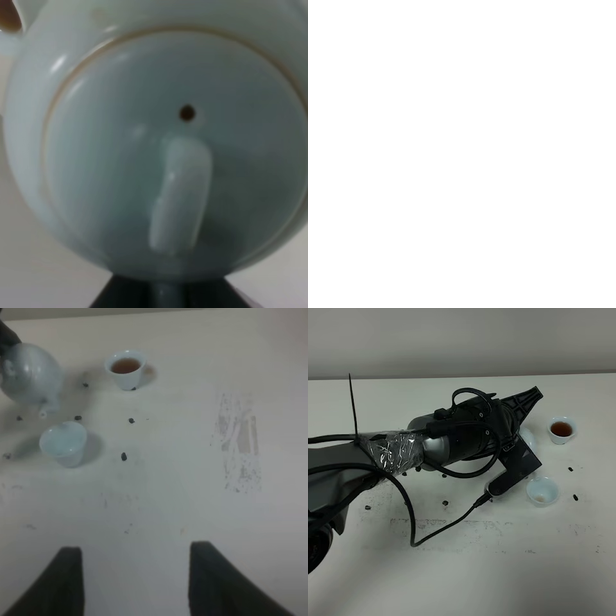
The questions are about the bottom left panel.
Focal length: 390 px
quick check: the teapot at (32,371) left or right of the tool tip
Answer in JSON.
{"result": "left"}

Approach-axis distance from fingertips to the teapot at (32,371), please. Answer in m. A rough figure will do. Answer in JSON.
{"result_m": 0.31}

